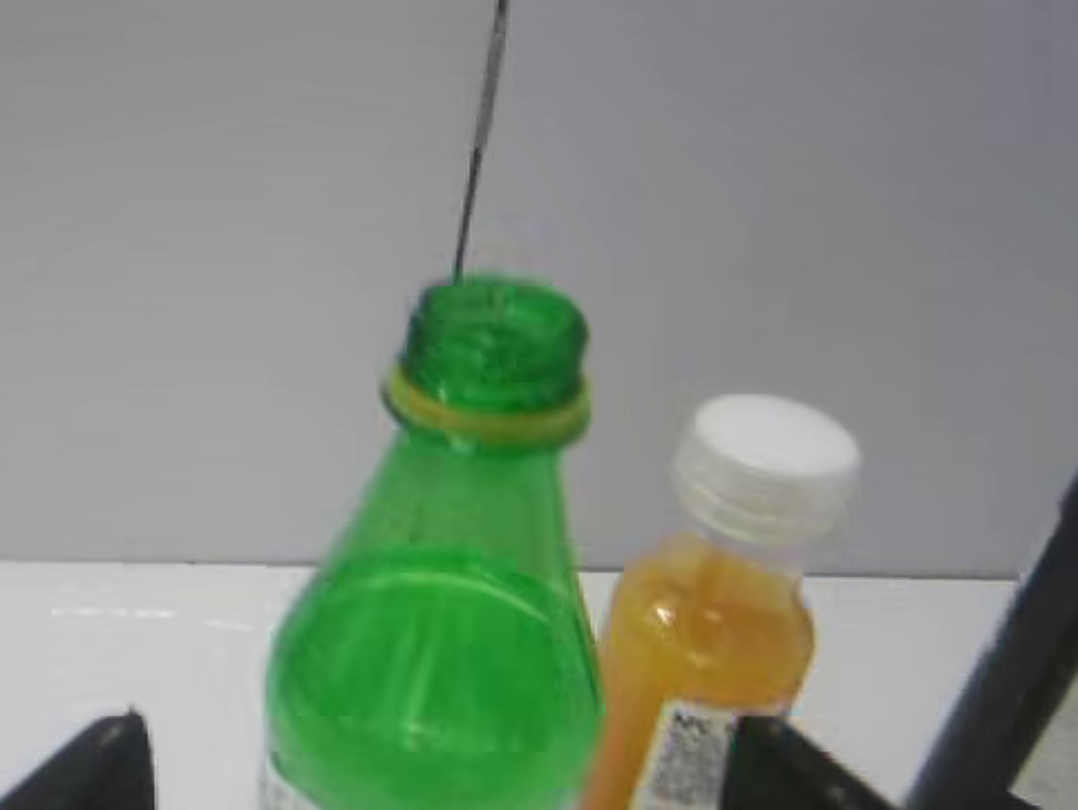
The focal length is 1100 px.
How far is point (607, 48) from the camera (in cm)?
37.5
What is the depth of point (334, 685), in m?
0.176
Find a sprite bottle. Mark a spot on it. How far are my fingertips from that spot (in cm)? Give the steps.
Where the fingertips would meet: at (435, 801), depth ~ 12.0 cm
Sprite bottle: at (432, 739), depth ~ 17.3 cm
Ahead = object depth - fingertip depth = 17.3 - 12.0 = 5.3 cm
Right of the fingertips ~ 0.1 cm
Down from the fingertips ~ 0.5 cm
Straight-line distance = sqrt(ahead**2 + right**2 + down**2) = sqrt(5.3**2 + 0.1**2 + 0.5**2) = 5.3 cm
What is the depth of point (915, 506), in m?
0.508
